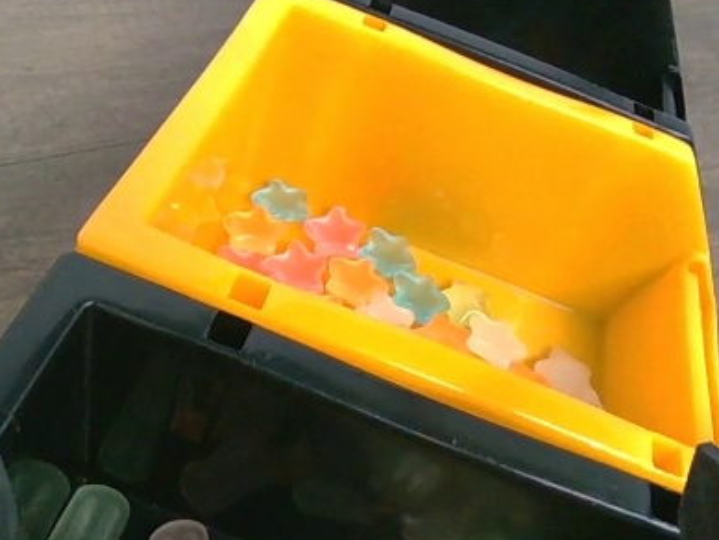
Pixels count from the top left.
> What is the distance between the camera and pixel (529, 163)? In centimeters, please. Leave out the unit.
23.3
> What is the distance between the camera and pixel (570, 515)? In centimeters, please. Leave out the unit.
14.1
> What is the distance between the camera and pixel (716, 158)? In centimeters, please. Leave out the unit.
38.2
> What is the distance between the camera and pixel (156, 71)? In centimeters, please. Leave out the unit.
29.3
